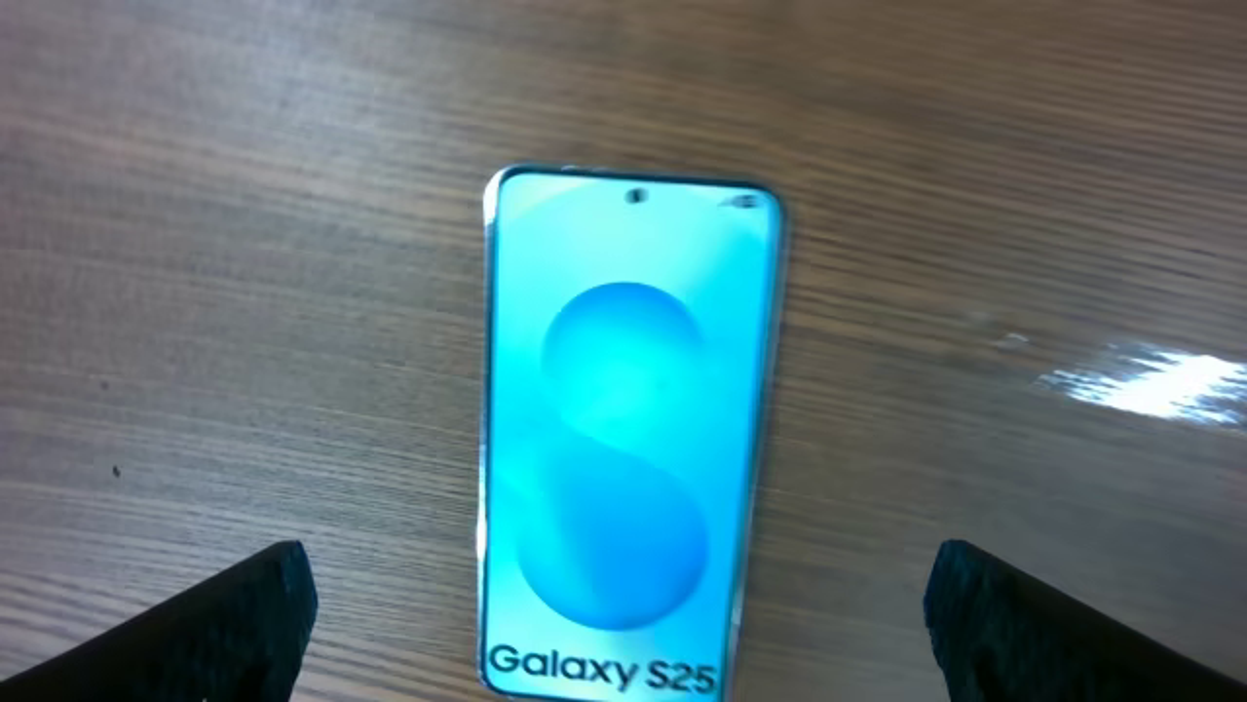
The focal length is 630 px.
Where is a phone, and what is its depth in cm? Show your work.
Location: (634, 273)
Edge pixels: (482, 431), (760, 438)
Size in pixels = sqrt((760 - 482)^2 + (438 - 431)^2) = 278 px
Real size ≈ 7.3 cm
Depth = focal length * real size / size in pixels = 630 * 7.3 / 278 = 16.5 cm
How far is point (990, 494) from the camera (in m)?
0.173
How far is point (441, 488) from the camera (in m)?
0.178
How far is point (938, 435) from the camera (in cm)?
17.0
